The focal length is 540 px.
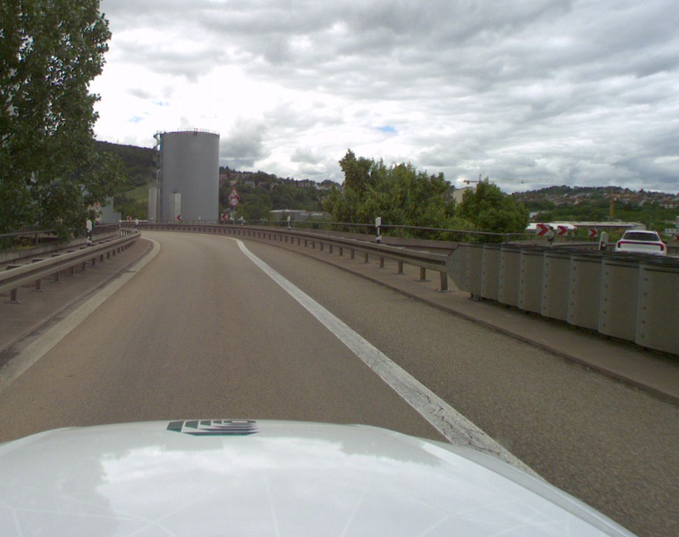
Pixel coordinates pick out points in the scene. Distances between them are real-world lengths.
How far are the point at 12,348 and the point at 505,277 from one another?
674 centimetres

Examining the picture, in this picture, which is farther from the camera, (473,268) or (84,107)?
(84,107)

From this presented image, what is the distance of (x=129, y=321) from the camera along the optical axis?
24.4 feet

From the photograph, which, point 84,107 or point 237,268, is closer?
point 84,107

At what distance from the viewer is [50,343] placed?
19.6ft

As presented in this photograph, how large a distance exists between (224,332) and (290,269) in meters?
8.16

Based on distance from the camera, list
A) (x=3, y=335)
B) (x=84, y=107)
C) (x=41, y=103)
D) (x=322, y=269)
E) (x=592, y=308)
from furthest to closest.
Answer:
(x=322, y=269), (x=84, y=107), (x=41, y=103), (x=592, y=308), (x=3, y=335)

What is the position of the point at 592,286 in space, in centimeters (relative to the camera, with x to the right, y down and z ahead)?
(271, 16, 711)

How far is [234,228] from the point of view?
128 feet

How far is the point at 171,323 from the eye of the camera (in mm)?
7435

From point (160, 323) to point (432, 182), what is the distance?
25172 millimetres

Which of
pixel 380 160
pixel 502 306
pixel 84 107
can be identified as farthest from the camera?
pixel 380 160

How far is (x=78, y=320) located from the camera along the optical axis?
288 inches

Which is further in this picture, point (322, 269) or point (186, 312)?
point (322, 269)

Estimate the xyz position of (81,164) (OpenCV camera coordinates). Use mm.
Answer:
(-7666, -3002, 14792)

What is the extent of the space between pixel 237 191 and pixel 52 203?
2706cm

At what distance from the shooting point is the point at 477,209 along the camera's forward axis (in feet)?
138

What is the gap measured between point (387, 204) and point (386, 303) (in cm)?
1976

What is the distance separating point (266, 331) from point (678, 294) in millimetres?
4212

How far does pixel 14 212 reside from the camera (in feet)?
36.2

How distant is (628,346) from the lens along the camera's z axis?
6.81 m

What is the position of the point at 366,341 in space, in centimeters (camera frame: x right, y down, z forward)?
(24, 85, 693)

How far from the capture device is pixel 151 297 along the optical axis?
31.7 ft
